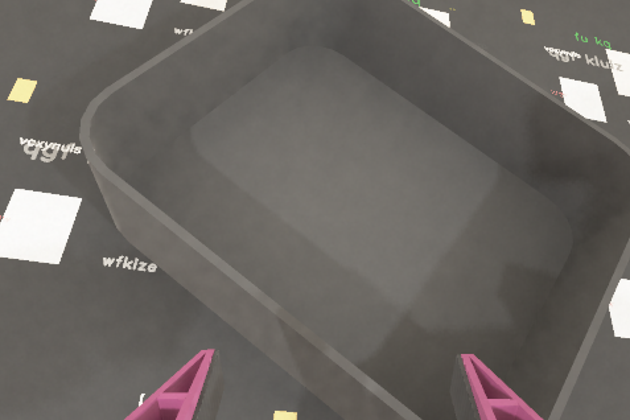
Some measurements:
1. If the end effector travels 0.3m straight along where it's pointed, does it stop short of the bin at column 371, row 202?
No.
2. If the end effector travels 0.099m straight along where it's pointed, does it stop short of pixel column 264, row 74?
Yes.
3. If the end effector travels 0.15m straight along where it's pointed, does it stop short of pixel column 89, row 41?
Yes.
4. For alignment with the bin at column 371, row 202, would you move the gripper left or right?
Right.
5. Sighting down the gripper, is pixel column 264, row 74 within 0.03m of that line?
No.
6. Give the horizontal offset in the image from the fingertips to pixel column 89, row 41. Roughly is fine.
Left by 14cm.
